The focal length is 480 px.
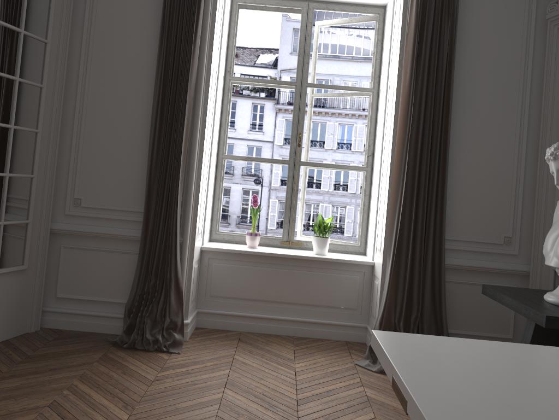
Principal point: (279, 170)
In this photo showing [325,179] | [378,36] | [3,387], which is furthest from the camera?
[325,179]

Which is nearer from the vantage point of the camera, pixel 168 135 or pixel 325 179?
pixel 168 135

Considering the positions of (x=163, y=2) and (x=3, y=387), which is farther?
(x=163, y=2)

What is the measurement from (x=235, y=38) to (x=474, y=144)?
7.87ft

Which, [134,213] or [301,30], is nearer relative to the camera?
[134,213]

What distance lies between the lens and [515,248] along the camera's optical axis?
12.4ft

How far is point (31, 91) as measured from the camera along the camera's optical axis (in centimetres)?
348

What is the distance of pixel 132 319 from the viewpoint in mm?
3604

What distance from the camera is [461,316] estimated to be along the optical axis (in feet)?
12.3

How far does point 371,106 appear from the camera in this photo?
14.7 ft

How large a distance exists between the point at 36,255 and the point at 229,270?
150 cm

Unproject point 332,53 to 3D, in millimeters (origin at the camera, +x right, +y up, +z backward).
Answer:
(817, 1790, -7403)

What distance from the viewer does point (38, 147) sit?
3563mm

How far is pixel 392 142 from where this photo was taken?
3810 mm

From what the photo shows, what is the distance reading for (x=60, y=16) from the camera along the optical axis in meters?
3.70

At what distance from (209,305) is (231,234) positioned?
0.68 metres

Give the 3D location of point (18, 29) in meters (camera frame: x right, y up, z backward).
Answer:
(-1.79, 0.97, -3.32)

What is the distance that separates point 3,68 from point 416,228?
3.14 meters

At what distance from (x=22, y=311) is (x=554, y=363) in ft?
11.3

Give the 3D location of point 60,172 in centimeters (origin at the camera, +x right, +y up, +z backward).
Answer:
(-174, -1, -383)

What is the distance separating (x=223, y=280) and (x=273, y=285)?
43 centimetres

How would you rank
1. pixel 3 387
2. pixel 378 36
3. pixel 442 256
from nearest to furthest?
pixel 3 387 → pixel 442 256 → pixel 378 36

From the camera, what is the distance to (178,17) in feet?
12.5
